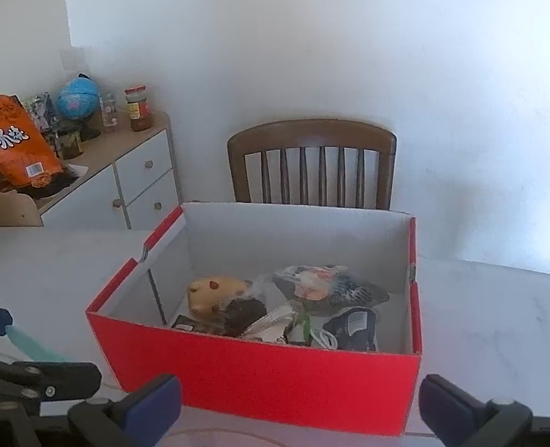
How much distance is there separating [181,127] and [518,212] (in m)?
1.066

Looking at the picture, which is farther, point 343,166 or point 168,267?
point 343,166

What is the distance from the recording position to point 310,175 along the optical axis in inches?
46.55

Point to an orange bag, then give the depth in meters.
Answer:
(13, 142), 0.716 meters

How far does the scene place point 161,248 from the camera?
44.8cm

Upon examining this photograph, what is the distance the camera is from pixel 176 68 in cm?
117.3

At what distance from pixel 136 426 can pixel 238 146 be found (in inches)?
40.73

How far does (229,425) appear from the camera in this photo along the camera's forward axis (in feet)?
1.112

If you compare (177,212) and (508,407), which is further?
(177,212)

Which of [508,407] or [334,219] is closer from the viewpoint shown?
[508,407]

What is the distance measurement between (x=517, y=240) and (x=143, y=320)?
115.3cm

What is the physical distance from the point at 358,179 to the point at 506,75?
0.517m

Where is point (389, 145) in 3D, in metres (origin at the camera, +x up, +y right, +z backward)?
(0.212, 0.296, -1.051)

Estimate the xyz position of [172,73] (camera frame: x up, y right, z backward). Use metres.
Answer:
(0.463, -0.312, -1.182)

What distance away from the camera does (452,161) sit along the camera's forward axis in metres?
1.093

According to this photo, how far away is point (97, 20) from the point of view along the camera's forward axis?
1141 mm

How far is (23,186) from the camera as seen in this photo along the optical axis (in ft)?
2.563

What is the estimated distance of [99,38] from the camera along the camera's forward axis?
1.172 metres

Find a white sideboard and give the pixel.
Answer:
[111,186]

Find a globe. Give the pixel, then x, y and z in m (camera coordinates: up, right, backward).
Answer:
(77, 97), at (0.403, -0.606, -1.136)
